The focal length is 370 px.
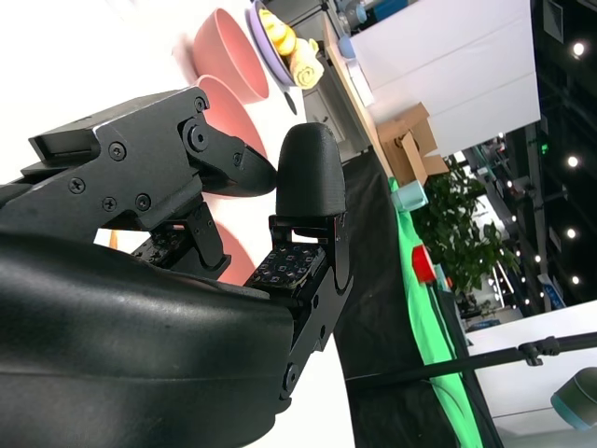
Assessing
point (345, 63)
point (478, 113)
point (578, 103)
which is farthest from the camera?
point (578, 103)

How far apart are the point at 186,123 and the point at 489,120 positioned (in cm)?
244.4

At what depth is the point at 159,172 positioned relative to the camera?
0.084m

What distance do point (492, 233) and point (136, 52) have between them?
3467 millimetres

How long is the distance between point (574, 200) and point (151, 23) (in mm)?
4668

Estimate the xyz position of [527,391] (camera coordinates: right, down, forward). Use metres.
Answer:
(1.179, 0.859, 1.893)

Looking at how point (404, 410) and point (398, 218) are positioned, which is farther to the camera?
point (398, 218)

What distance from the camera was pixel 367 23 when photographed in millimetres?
2003

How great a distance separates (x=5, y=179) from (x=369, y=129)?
71.20 inches

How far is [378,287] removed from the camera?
926 mm

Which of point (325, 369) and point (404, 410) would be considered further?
point (404, 410)

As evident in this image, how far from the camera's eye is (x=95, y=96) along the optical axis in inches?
12.05

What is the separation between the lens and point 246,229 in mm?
448

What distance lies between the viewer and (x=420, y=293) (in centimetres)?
91.0

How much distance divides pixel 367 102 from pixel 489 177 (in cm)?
274.4

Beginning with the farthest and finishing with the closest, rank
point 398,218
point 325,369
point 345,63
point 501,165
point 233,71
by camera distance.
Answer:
point 501,165
point 345,63
point 398,218
point 325,369
point 233,71

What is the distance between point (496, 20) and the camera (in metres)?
1.782

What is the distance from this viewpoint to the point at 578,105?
3.253 metres

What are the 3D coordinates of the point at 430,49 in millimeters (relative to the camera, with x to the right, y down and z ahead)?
(663, -909, 1869)

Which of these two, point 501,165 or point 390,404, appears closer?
point 390,404

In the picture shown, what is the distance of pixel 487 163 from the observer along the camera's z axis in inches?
157.85

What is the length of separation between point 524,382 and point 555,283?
127.08 inches

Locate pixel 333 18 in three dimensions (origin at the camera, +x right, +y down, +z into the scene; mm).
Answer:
(160, -1023, 1793)
